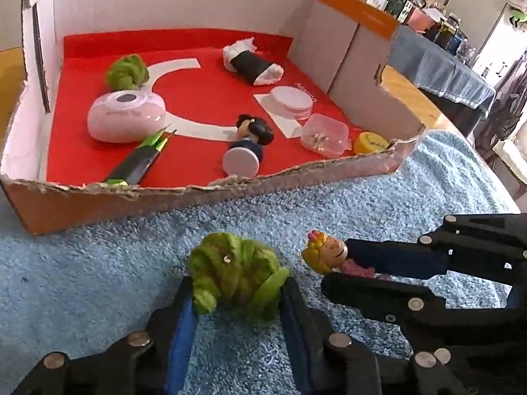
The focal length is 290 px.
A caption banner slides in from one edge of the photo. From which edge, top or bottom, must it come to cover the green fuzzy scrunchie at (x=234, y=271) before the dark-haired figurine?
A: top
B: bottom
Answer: B: bottom
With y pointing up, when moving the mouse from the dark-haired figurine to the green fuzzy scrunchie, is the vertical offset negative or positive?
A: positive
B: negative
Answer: B: negative
